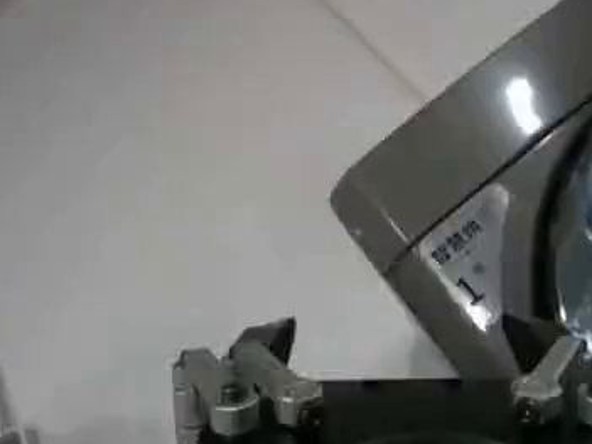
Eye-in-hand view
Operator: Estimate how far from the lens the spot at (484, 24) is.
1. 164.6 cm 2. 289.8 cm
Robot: 1. 164.6 cm
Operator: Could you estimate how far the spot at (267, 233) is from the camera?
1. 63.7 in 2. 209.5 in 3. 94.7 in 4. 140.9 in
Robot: 1. 63.7 in
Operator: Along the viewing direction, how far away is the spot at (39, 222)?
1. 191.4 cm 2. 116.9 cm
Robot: 1. 191.4 cm
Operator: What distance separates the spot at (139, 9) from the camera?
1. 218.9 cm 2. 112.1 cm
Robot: 1. 218.9 cm
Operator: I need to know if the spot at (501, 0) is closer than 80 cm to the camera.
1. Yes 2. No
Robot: 2. No
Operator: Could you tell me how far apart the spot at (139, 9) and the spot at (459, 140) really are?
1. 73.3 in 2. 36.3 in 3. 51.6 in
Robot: 1. 73.3 in
